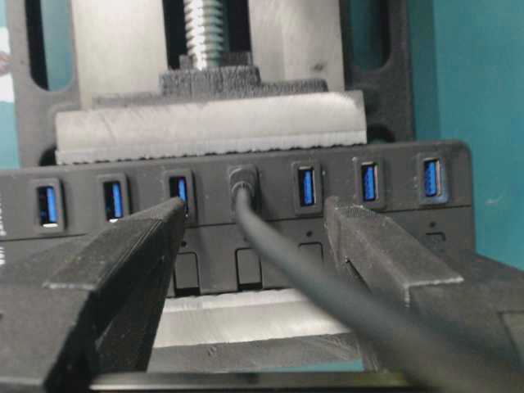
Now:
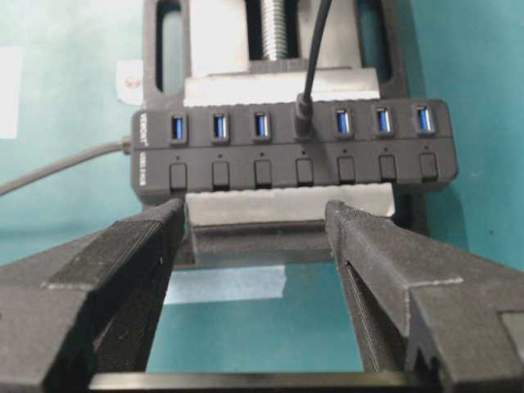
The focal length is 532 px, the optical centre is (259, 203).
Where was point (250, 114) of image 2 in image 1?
[162, 177]
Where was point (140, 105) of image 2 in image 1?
[12, 103]
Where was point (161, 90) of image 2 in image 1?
[44, 83]
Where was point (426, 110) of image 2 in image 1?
[438, 164]
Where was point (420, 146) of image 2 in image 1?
[423, 224]
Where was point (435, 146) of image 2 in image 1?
[446, 221]
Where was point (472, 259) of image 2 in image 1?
on the gripper
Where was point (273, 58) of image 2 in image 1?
[202, 62]
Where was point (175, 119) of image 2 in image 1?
[44, 189]
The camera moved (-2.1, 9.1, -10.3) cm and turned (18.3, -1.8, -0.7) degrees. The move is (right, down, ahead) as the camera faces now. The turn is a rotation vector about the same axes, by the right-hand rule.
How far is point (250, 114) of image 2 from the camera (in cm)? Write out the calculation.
Same point in image 1: (162, 177)
Lens distortion: small
Corrected for the turn = (162, 177) rotated by (-18.3, 1.8, 0.7) degrees = (175, 349)
Disparity in y = 349 - 114 = 235 px
Pixels from centre = 349 - 203 = 146 px
Depth = (focal length * move down - pixels from centre * move ahead) / disparity = (532 * 9.1 - 146 * (-10.3)) / 235 = (4841.2 - (-1503.8)) / 235 = 6345 / 235 = 27.0 cm
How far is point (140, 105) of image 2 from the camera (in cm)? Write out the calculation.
Same point in image 1: (12, 103)
Lens distortion: small
Corrected for the turn = (12, 103) rotated by (-18.3, 1.8, 0.7) degrees = (34, 272)
Disparity in y = 272 - 105 = 167 px
Pixels from centre = 272 - 203 = 69 px
Depth = (focal length * move down - pixels from centre * move ahead) / disparity = (532 * 9.1 - 69 * (-10.3)) / 167 = (4841.2 - (-710.7)) / 167 = 5551.9 / 167 = 33.2 cm
